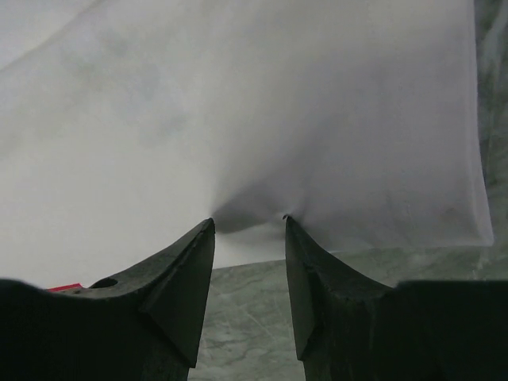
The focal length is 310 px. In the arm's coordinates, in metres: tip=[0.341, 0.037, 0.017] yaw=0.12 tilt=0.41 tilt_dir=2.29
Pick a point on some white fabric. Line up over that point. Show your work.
White fabric: pixel (155, 115)
Going straight down, the gripper lands at: (253, 219)
Gap right in the picture ~ -0.043 m
Gap up in the picture ~ 0.051 m
Picture right, in the arm's axes = (cos(yaw), sin(yaw)) = (cos(0.12), sin(0.12)) = (0.993, 0.120)
Picture up, in the arm's axes = (-sin(yaw), cos(yaw)) = (-0.120, 0.993)
Move = gap right * picture right + gap up * picture up = -0.043 * (0.993, 0.120) + 0.051 * (-0.120, 0.993) = (-0.049, 0.045) m
New position = tip + move = (0.341, 0.037) + (-0.049, 0.045) = (0.292, 0.082) m
Distance to move = sqrt((-0.049)**2 + 0.045**2) = 0.067 m
Already lined up (within 0.02 m)? 0.067 >= 0.02, so no
